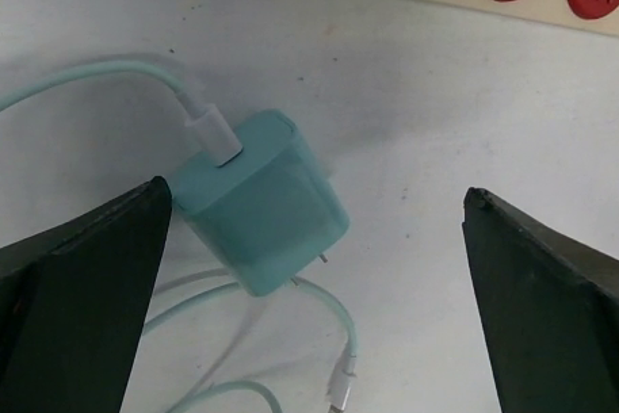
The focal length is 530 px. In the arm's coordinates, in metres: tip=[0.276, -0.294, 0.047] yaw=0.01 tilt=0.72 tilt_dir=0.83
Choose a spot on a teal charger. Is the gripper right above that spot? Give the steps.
Teal charger: at (262, 205)
Spot straight below the gripper: (299, 181)
Offset right in the picture: about -0.012 m
Offset up in the picture: about -0.005 m
Picture right, in the arm's axes = (cos(yaw), sin(yaw)) = (cos(0.01), sin(0.01)) = (1.000, 0.010)
Picture up, in the arm's axes = (-sin(yaw), cos(yaw)) = (-0.010, 1.000)
Move = offset right * picture right + offset up * picture up = -0.012 * (1.000, 0.010) + (-0.005) * (-0.010, 1.000) = (-0.012, -0.005) m
New position = tip + move = (0.276, -0.294) + (-0.012, -0.005) = (0.264, -0.299) m
Length of the move = sqrt((-0.012)^2 + (-0.005)^2) = 0.013 m
Lined up (within 0.02 m)? 0.013 < 0.02, so yes
